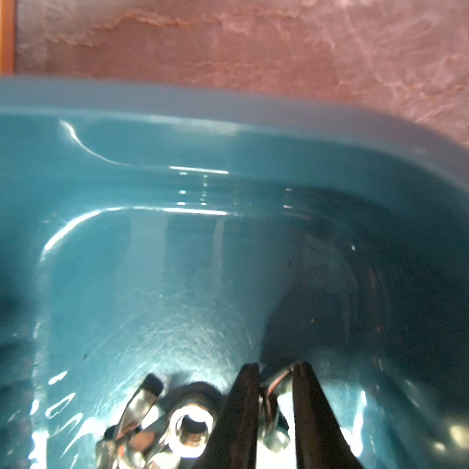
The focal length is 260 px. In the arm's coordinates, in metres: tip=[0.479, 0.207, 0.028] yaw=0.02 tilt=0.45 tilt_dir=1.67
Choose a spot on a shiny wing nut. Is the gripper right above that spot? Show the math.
Shiny wing nut: at (272, 430)
Spot straight below the gripper: (274, 370)
Gap right in the image: about 0.000 m
Gap up in the image: about -0.021 m
Image right, in the arm's axes = (cos(yaw), sin(yaw)) = (cos(0.02), sin(0.02)) = (1.000, 0.020)
Image up, in the arm's axes = (-sin(yaw), cos(yaw)) = (-0.020, 1.000)
Move = gap right * image right + gap up * image up = 0.000 * (1.000, 0.020) + (-0.021) * (-0.020, 1.000) = (0.000, -0.021) m
Goal = tip + move = (0.479, 0.207) + (0.000, -0.021) = (0.479, 0.186) m
Length of the move = sqrt(0.000^2 + (-0.021)^2) = 0.021 m
Lined up (within 0.02 m)? 0.021 >= 0.02, so no
